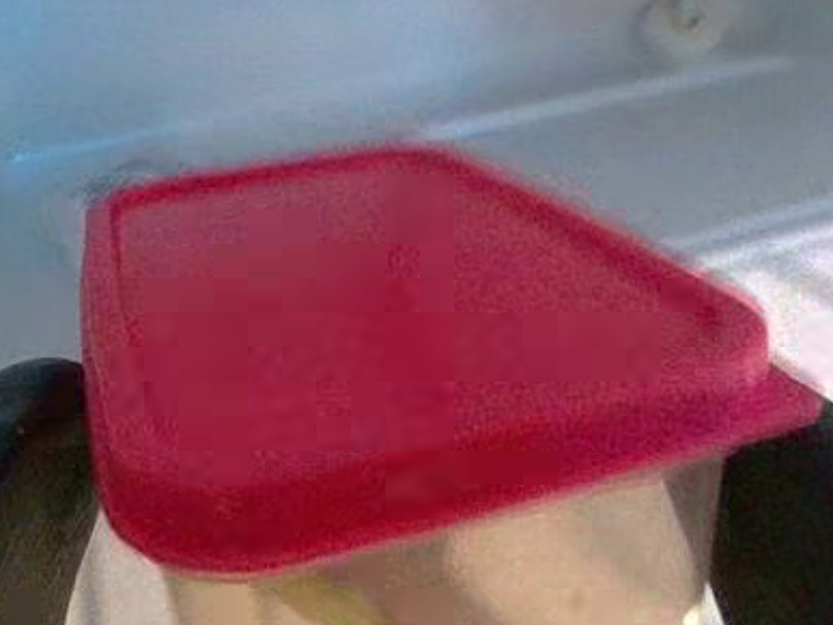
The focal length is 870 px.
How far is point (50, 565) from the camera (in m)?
0.079
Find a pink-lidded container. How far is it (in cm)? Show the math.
Position in the image: (418, 417)
Edges: (95, 469), (719, 469)
Size in pixels = 719 - 95 = 624 px
True size ≈ 5.7 cm
Distance = focal length * true size / size in pixels = 870 * 5.7 / 624 = 7.9 cm
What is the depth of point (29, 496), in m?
0.074
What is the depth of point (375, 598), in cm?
7.6
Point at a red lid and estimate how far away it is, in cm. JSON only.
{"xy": [366, 348], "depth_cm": 8.7}
